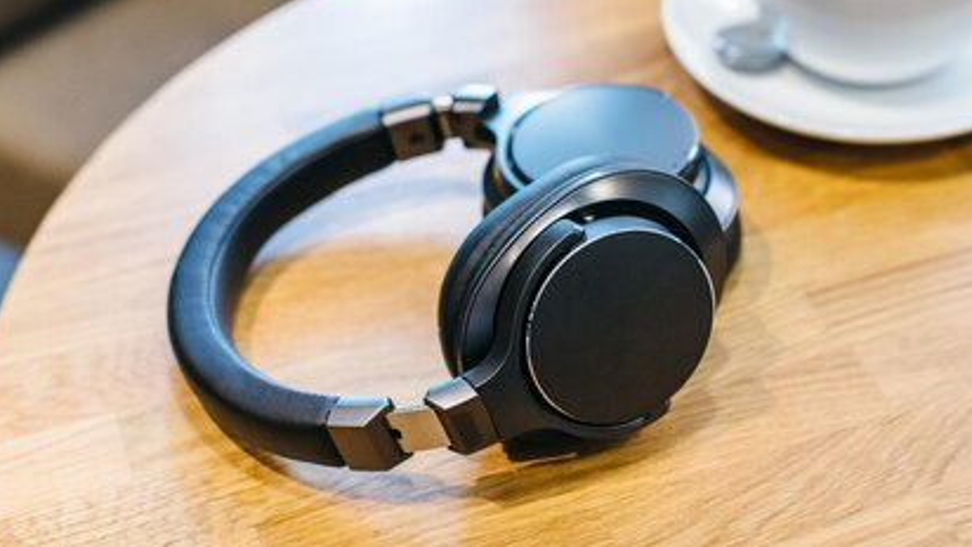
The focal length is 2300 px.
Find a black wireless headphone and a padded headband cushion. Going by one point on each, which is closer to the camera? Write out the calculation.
Black wireless headphone: at (510, 288), depth ≈ 70.5 cm
Padded headband cushion: at (227, 277), depth ≈ 78.7 cm
Comparison: 70.5 < 78.7
Answer: black wireless headphone
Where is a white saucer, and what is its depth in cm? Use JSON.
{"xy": [878, 111], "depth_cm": 86.4}
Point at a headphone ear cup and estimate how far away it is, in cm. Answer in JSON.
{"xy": [489, 253], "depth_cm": 70.9}
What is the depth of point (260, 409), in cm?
71.7
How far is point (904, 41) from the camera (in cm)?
84.4
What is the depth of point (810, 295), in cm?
80.0
